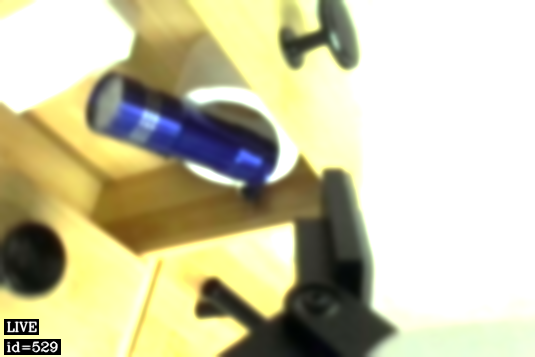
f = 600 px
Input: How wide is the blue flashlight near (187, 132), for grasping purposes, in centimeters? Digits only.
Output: 2
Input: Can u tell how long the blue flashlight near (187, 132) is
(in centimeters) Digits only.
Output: 9
